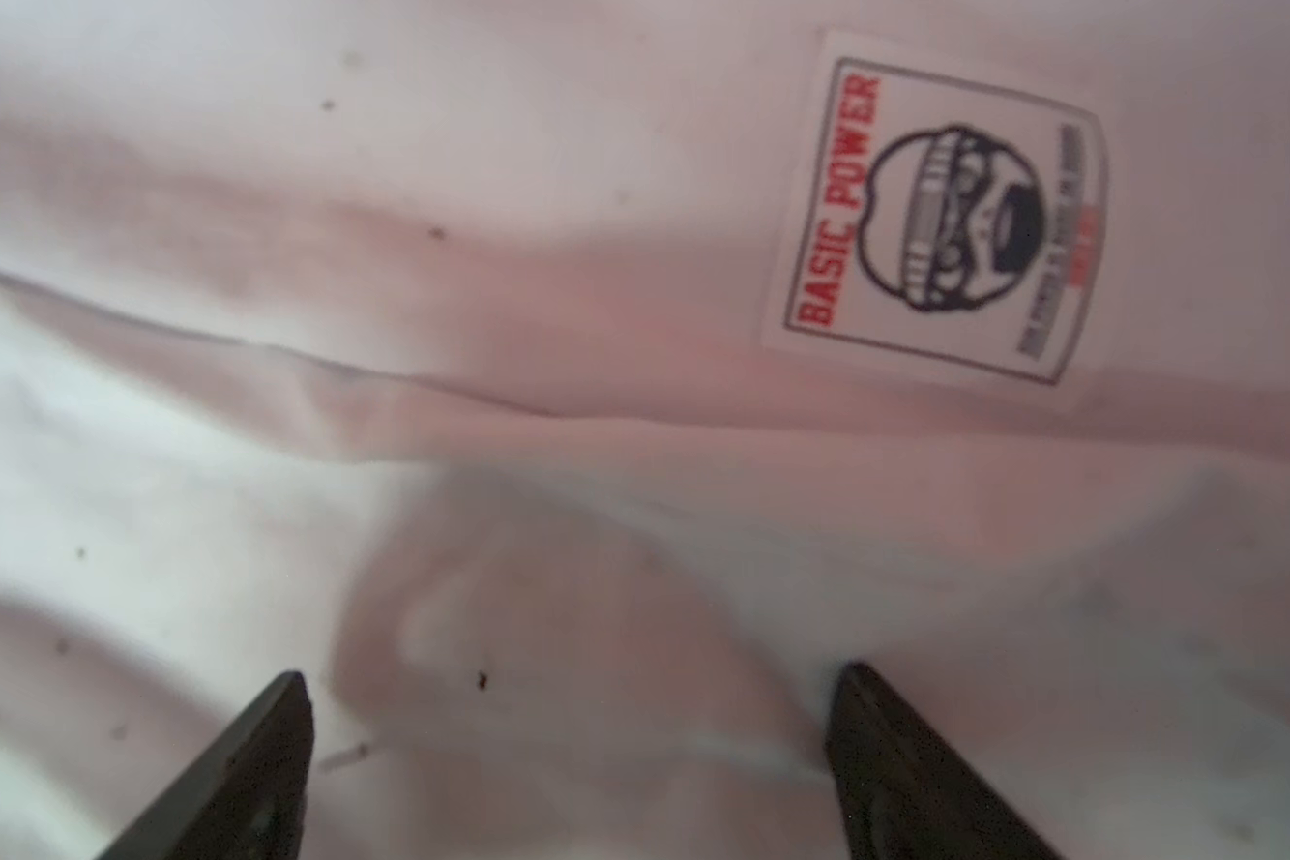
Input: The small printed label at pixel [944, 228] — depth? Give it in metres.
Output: 0.091 m.
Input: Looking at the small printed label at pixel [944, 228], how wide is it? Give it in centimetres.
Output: 4.0 cm.
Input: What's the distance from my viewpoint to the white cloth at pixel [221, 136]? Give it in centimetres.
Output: 9.6 cm.
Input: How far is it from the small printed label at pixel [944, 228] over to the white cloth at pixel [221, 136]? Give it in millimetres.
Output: 105 mm.
